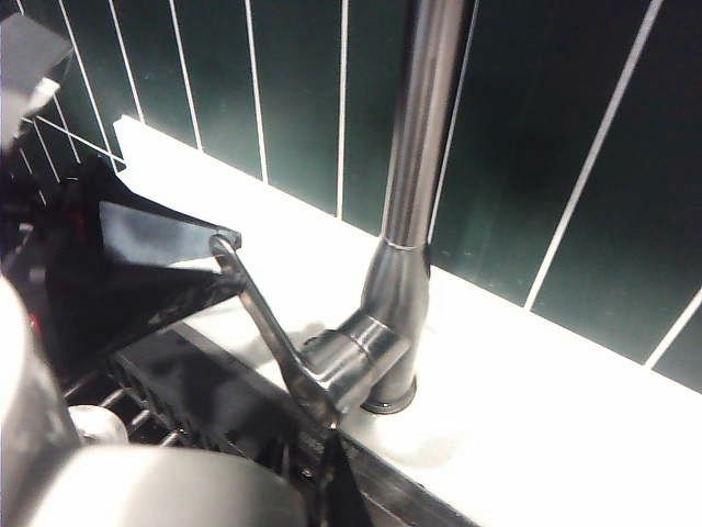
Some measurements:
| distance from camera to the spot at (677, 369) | 29.6 centimetres |
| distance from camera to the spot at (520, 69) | 25.1 centimetres |
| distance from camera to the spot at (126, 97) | 47.5 centimetres |
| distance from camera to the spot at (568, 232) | 28.6 centimetres |
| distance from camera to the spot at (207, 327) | 38.6 centimetres |
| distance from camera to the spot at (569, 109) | 24.7 centimetres |
